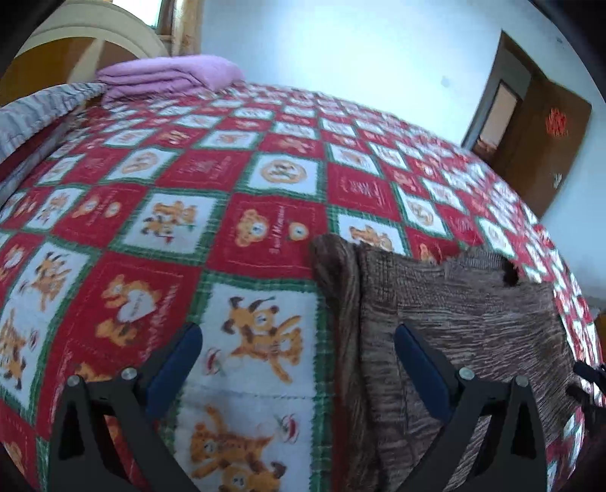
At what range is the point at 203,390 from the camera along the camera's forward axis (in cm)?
10.4

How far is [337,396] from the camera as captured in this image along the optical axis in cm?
11.5

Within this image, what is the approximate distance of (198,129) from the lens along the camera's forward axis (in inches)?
12.94

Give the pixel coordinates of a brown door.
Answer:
[538,125]

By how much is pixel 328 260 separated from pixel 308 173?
5.72 inches

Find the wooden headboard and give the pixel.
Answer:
(64, 57)

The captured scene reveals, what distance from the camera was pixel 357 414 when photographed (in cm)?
10.0

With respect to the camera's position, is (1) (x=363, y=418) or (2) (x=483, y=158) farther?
(2) (x=483, y=158)

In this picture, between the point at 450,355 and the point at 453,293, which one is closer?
the point at 450,355

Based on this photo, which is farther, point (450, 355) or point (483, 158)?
point (483, 158)

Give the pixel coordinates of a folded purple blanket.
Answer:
(171, 72)

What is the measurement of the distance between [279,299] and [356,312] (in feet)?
0.169

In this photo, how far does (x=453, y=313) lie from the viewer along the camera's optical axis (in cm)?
16.5

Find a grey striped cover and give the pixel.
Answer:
(38,110)

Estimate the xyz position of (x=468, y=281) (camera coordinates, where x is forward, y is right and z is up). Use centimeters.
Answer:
(20.7, 19.4, -2.6)

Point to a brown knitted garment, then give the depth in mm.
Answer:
[455, 322], 158 mm

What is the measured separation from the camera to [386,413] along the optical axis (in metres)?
0.100

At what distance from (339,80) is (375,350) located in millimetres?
1972

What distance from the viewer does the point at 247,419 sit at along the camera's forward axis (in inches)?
3.87

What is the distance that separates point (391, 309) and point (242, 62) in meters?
1.981

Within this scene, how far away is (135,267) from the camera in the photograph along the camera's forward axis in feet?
0.477

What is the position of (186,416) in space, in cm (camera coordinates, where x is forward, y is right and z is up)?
(9.1, -5.8, -8.4)
